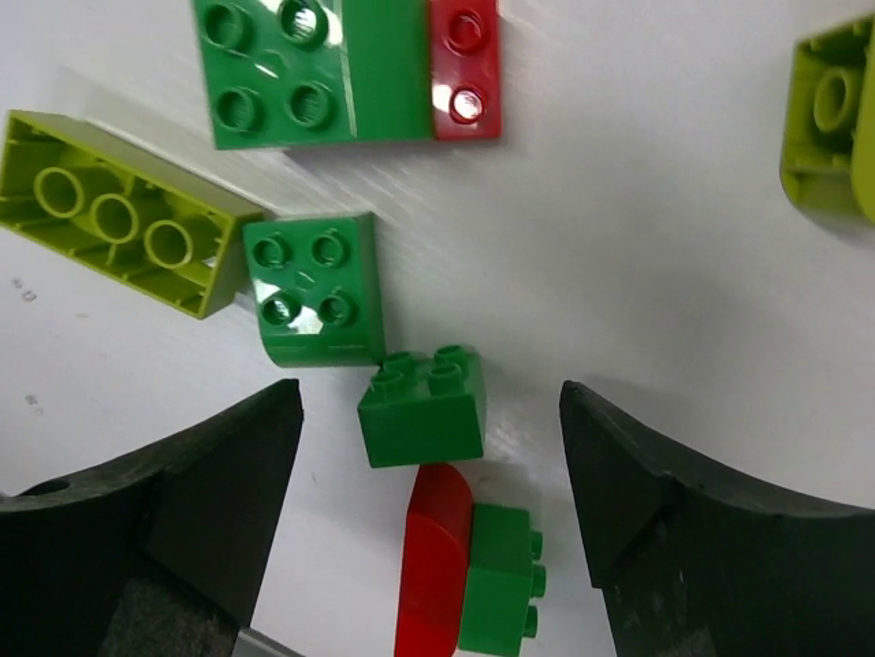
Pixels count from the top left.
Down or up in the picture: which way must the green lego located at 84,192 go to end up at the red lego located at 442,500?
Down.
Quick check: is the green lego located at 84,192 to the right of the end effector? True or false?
False.
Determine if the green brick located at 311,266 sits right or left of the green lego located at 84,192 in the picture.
Right.
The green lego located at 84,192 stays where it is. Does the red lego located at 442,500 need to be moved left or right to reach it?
Left.
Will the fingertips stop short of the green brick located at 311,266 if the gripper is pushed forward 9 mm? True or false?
True.
